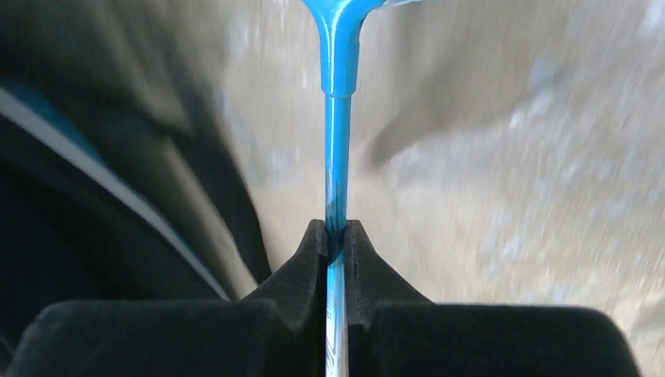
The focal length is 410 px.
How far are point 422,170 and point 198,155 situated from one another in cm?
10.6

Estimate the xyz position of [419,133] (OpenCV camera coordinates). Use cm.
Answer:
(3.0, -1.9, 14.1)

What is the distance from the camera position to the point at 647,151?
11.6 centimetres

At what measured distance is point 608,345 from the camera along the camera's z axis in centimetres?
3.2

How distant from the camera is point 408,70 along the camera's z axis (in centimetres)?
12.6

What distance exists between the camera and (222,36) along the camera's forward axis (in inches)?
5.66

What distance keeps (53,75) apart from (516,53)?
20.1 cm

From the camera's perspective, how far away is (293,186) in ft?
0.605

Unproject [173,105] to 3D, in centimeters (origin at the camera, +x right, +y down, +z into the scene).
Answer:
(-6.8, -3.6, 17.7)

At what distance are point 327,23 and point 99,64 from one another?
131mm

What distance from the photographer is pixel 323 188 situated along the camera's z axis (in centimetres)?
17.9

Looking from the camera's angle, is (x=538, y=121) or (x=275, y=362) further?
(x=538, y=121)

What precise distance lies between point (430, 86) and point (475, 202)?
0.163 ft

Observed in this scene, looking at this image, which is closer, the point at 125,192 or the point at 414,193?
the point at 414,193

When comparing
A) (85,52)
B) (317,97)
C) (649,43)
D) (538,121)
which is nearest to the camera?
(649,43)

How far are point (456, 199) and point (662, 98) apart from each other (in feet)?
0.228

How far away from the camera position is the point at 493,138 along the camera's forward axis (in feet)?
0.430

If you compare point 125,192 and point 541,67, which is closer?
point 541,67

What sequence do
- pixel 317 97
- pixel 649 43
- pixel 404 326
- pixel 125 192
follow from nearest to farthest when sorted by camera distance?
pixel 404 326, pixel 649 43, pixel 317 97, pixel 125 192

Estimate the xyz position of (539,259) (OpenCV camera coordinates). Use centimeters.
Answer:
(8.1, 2.8, 15.9)

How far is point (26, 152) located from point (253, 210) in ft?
0.321

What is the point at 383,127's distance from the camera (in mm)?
145

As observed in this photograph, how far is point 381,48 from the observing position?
125mm
